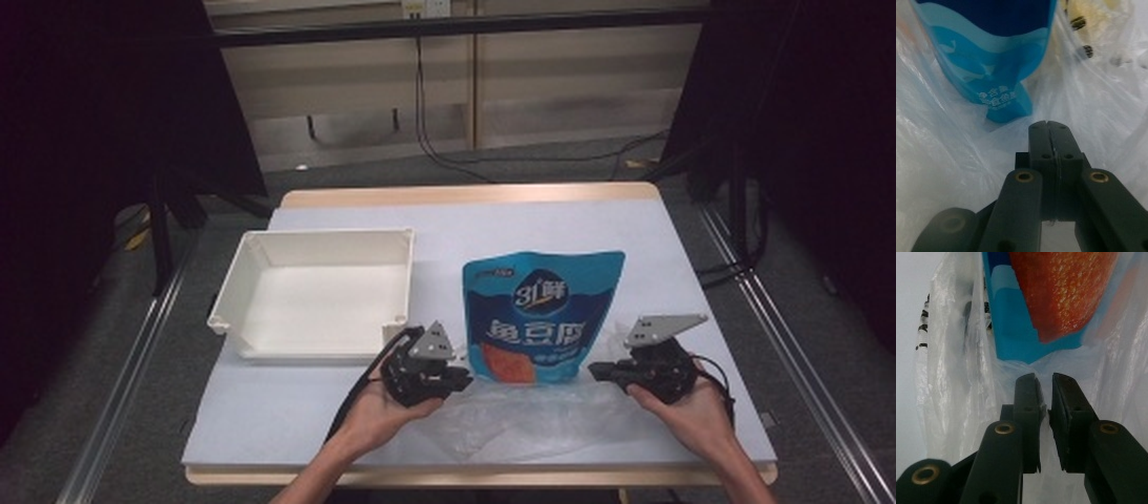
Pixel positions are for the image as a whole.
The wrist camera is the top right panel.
### Depth estimate for pixel column 1107, row 178, please.
a. 1 cm
b. 7 cm
c. 2 cm
d. 3 cm
b

### How far is pixel column 978, row 202 from where the picture was taken?
a. 26 cm
b. 6 cm
c. 12 cm
c

### Is pixel column 1146, row 131 less than 7.7 cm out from the lens?
a. Yes
b. No
b

### Depth estimate for pixel column 1089, row 201, please.
a. 12 cm
b. 6 cm
b

### How much distance separates the camera from pixel column 1124, row 167?
a. 6 cm
b. 3 cm
c. 12 cm
c

